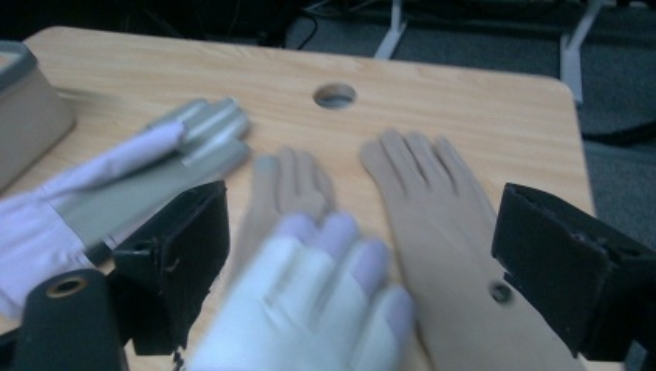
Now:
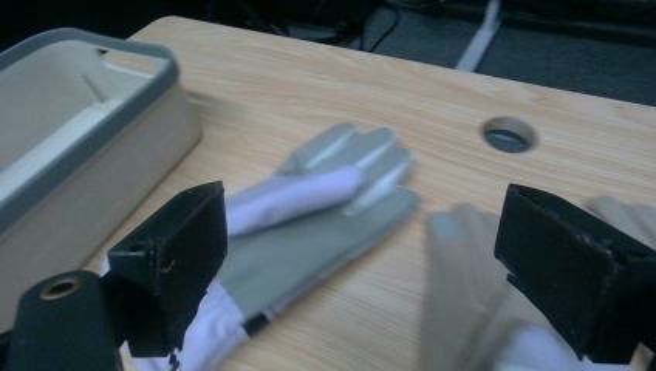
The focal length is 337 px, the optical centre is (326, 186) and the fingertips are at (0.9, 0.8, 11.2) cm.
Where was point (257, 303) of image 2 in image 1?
[97, 233]
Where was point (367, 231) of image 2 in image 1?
[199, 174]
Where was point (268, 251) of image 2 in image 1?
[113, 195]
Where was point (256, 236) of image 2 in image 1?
[107, 187]
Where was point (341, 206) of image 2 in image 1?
[179, 157]
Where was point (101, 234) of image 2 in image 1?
out of view
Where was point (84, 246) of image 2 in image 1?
out of view
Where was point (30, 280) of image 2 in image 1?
out of view
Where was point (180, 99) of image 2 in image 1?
[41, 89]
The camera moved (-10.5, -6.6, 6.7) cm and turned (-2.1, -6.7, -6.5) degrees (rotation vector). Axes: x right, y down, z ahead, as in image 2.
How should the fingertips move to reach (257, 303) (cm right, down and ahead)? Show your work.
In image 1: (97, 233)
Lens distortion: small
Without the rotation = (97, 233) rotated by (2.1, 6.7, 6.5) degrees = (148, 196)
Shift in x = 148 − 257 = -109 px
Pixels from centre = 148 − 326 = -178 px
Depth = (focal length × move right − pixels from centre × move ahead) / shift = (337 × (-10.5) − (-178) × 6.7) / (-109) = (-3538.5 − (-1192.6)) / (-109) = -2345.9 / (-109) = 21.5 cm
Right of the camera = (x − centre x) × depth / focal length = (257 − 326) × 21.5 / 337 = -4.4 cm
Down from the camera = (y − centre y) × depth / focal length = (303 − 186) × 21.5 / 337 = 7.5 cm
Offset = (right, down, depth) − fingertips = (-4.4, 7.5, 21.5) − (0.9, 0.8, 11.2) = (-5.3, 6.7, 10.3) cm
Would the fingertips close on that exact spot? no
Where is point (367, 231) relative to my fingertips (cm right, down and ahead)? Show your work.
In image 1: (199, 174)
Lens distortion: small
Without the rotation = (199, 174) rotated by (2.1, 6.7, 6.5) degrees = (245, 151)
Shift in x = 245 − 367 = -122 px
Pixels from centre = 245 − 326 = -81 px
Depth = (focal length × move right − pixels from centre × move ahead) / shift = (337 × (-10.5) − (-81) × 6.7) / (-122) = (-3538.5 − (-542.7)) / (-122) = -2995.8 / (-122) = 24.6 cm
Right of the camera = (x − centre x) × depth / focal length = (367 − 326) × 24.6 / 337 = 3.0 cm
Down from the camera = (y − centre y) × depth / focal length = (231 − 186) × 24.6 / 337 = 3.3 cm
Offset = (right, down, depth) − fingertips = (3.0, 3.3, 24.6) − (0.9, 0.8, 11.2) = (2.1, 2.5, 13.4) cm
Would the fingertips close on that exact spot? no
